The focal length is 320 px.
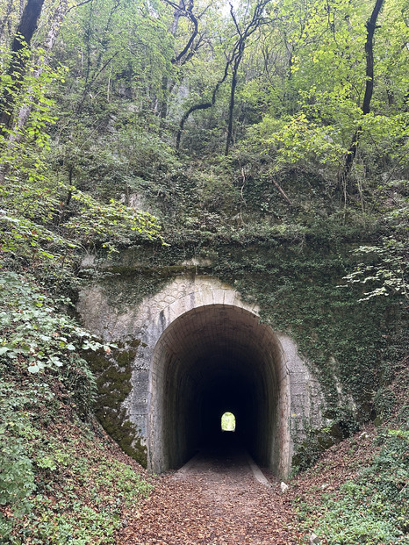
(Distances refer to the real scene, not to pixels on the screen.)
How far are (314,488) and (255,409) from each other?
9223 mm

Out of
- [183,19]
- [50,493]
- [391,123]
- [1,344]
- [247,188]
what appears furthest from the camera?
[183,19]

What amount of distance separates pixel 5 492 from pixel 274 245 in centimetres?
776

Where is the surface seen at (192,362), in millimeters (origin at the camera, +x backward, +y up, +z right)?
(-12523, -3500, -463)

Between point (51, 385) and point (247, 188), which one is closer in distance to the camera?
point (51, 385)

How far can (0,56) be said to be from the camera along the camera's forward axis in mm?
6004

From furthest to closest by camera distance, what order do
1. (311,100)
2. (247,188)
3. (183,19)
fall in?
(183,19) > (311,100) > (247,188)

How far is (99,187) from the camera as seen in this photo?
10.4m

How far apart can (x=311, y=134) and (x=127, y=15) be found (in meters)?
10.6

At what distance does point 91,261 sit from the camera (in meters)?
9.18

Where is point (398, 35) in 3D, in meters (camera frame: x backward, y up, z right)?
(-9.07, 6.71, 5.48)

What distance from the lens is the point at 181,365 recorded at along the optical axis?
11219 millimetres

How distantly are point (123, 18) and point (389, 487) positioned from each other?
17.6 metres

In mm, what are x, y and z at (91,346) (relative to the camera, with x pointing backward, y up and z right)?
(-3219, -741, -1133)

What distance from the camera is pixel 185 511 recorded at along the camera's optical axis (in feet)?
18.9

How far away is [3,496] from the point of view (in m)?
3.23

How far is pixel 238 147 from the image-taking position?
13.1 meters

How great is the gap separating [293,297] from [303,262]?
1.04 metres

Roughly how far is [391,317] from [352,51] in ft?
26.7

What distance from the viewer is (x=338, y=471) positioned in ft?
19.9

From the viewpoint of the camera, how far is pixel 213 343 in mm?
12281

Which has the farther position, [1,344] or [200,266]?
[200,266]

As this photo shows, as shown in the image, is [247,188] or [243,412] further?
[243,412]
